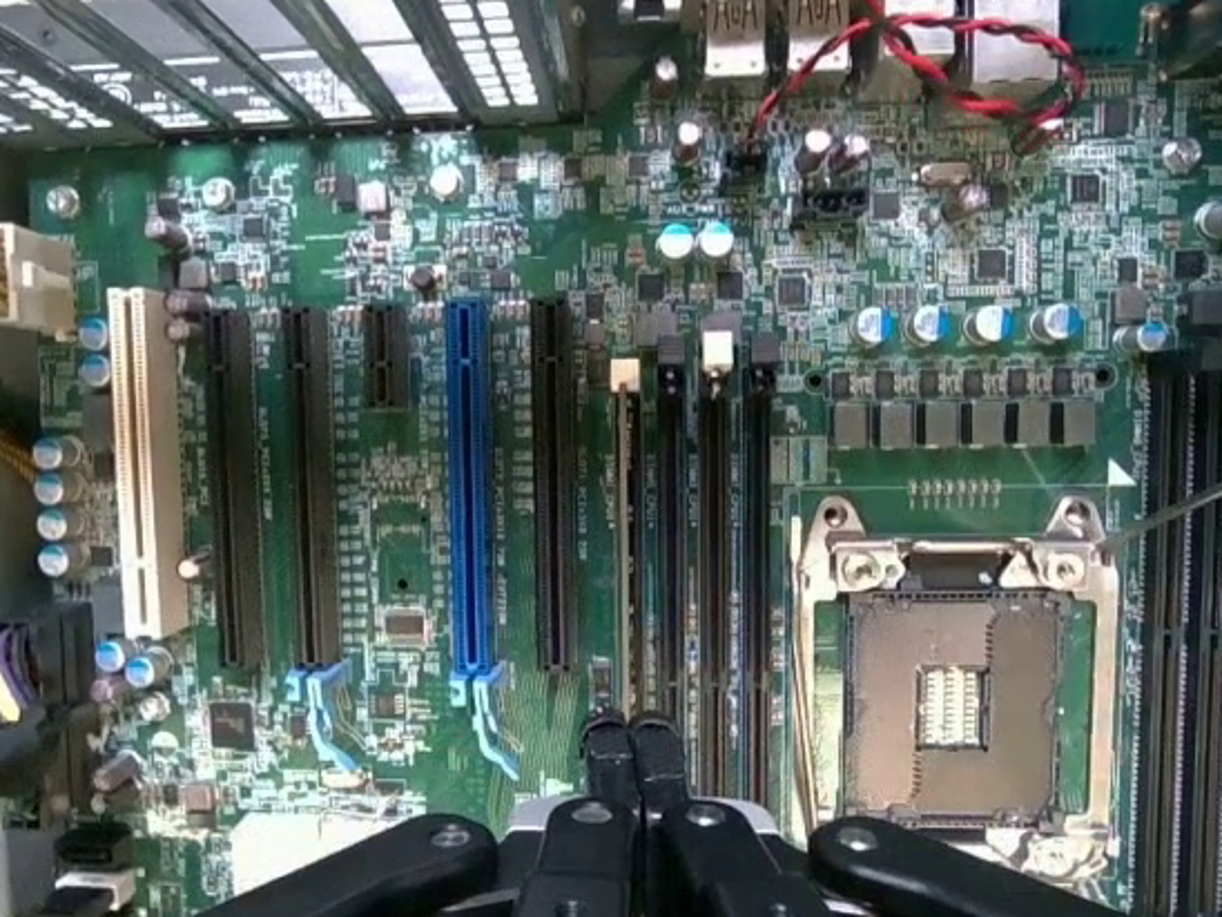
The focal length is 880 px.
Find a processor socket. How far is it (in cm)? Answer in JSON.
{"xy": [953, 697], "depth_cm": 21.2}
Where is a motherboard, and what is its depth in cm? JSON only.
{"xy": [400, 529], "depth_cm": 22.3}
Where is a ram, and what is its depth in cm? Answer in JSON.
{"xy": [629, 552], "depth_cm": 21.6}
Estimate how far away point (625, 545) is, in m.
0.216
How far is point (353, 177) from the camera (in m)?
0.218
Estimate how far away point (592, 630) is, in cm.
22.0
